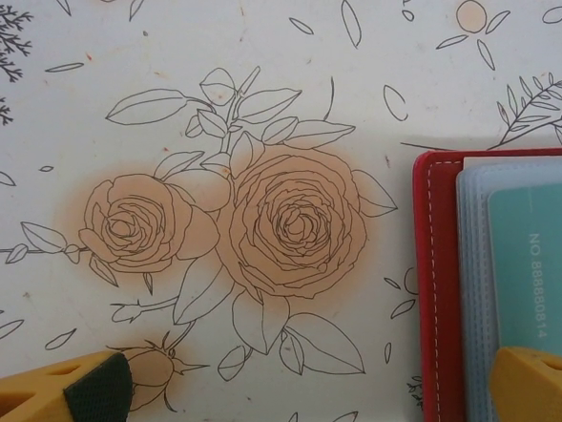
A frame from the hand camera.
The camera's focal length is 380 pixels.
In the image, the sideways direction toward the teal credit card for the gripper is right.
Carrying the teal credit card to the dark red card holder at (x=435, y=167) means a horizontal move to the left in the frame.
